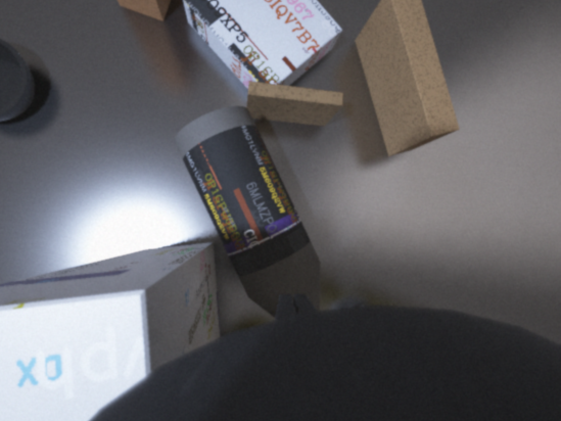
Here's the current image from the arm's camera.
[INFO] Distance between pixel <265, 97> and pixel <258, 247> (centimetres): 11
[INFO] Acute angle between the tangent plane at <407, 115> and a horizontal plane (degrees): 90
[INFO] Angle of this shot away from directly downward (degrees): 9
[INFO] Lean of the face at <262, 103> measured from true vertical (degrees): 0
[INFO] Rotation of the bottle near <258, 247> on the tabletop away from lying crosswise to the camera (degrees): 64
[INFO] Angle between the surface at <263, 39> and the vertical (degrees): 90
